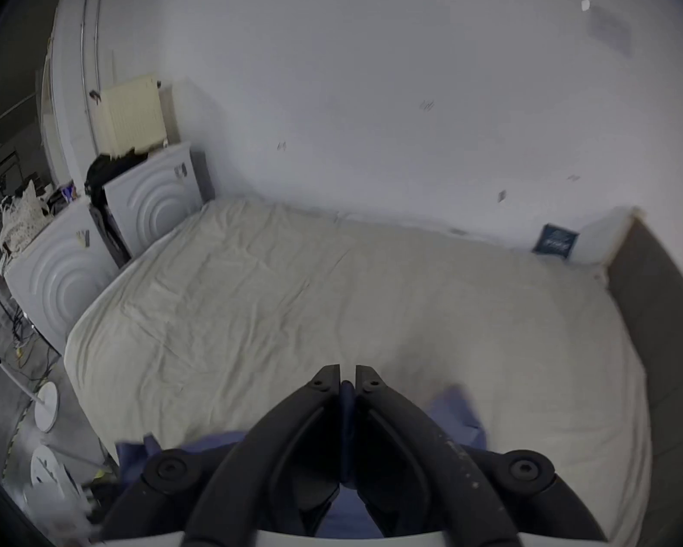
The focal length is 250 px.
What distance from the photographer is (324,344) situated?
1.850 ft

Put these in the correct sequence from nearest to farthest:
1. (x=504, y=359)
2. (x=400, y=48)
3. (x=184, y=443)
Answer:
(x=184, y=443)
(x=504, y=359)
(x=400, y=48)

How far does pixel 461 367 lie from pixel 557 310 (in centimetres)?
41.9

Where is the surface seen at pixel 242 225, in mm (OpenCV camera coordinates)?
(-427, -203, 991)

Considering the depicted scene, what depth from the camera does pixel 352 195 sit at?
1.06 metres

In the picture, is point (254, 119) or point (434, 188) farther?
point (254, 119)

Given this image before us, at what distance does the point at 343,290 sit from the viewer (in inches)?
27.45

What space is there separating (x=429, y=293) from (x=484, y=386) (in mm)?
308

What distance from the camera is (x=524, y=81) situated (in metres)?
0.48

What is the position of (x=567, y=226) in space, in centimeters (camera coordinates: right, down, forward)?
(92.0, -18.2, 70.1)

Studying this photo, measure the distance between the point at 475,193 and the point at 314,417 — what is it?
984mm

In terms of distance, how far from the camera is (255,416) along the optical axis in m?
0.43

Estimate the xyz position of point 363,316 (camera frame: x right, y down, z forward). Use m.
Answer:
(0.056, 0.112, 0.623)

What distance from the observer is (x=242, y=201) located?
1.17m

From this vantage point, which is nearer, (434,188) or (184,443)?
(184,443)

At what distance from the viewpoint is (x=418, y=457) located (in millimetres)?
50

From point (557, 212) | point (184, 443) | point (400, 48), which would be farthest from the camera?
point (557, 212)

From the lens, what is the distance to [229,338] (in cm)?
57.5

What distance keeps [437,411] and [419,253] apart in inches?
21.08

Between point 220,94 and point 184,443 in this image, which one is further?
point 220,94

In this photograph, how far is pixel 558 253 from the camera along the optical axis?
78.1 centimetres

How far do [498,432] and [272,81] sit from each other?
1.41m

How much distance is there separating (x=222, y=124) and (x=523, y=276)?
1.57m
